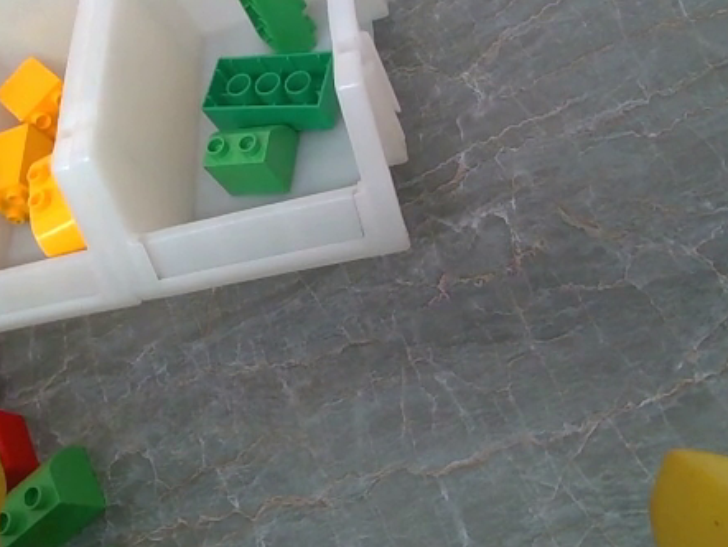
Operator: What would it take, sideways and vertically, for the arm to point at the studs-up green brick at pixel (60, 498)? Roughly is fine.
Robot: left 0.11 metres, then down 0.13 metres
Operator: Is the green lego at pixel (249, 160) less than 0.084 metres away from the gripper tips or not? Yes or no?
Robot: no
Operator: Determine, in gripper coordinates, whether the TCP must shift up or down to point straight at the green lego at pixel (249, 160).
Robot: down
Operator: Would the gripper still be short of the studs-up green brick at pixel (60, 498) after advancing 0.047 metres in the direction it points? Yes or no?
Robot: yes
